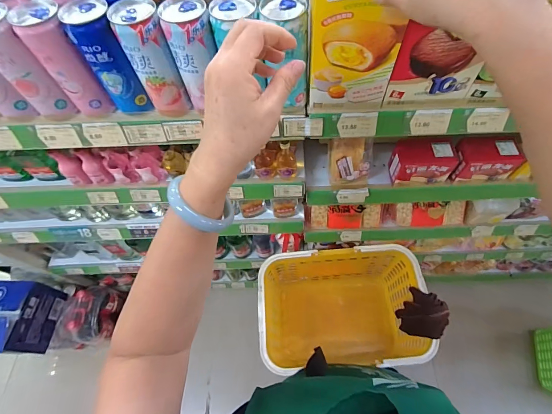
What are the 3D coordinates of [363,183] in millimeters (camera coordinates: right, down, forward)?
(187, -52, 654)

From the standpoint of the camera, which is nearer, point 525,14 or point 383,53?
point 525,14

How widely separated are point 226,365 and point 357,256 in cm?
85.5

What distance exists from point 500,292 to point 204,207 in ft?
5.26

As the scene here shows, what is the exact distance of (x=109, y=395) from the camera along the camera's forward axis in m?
0.30

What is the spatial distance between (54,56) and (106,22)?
0.09 metres

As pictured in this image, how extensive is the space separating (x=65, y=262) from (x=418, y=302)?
1185 mm

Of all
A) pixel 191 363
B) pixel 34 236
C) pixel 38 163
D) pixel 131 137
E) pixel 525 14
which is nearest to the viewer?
pixel 525 14

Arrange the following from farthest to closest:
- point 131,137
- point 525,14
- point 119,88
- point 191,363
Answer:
point 191,363 > point 131,137 > point 119,88 > point 525,14

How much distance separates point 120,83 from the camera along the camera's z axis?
1.393ft

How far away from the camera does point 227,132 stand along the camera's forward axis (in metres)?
0.25

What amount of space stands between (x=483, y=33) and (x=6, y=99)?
0.58 m

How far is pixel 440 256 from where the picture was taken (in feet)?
3.52

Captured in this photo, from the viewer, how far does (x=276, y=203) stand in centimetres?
78.1

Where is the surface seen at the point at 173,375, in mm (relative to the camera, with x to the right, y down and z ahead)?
(-101, 168, 335)

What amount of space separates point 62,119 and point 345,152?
485 mm

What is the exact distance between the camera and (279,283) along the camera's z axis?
107.2 centimetres

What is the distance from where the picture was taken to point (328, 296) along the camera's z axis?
1.06 m

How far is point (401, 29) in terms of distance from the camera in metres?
0.34

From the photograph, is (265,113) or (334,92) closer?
(265,113)

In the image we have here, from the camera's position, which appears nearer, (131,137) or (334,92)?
(334,92)

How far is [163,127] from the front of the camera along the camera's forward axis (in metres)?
0.48

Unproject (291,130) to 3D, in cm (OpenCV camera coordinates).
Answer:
(2.6, -11.9, 47.4)
